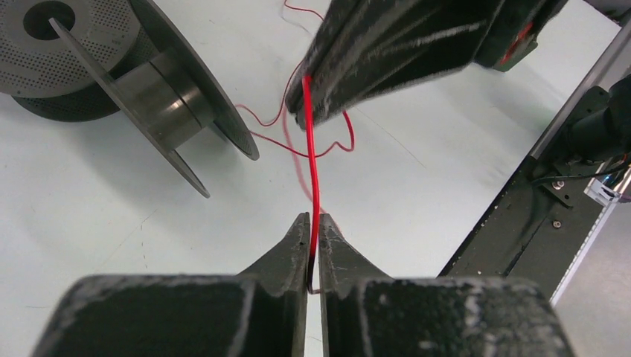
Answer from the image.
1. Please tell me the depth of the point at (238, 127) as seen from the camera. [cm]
The camera is 29.5 cm from the point at (238, 127).
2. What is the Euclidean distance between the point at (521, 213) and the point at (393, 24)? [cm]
Roughly 41.2 cm in a straight line.
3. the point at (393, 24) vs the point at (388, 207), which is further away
The point at (388, 207), by depth.
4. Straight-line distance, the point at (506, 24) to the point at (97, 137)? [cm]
Estimated: 45.3 cm.
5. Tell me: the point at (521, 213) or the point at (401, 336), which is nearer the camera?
The point at (401, 336) is closest.
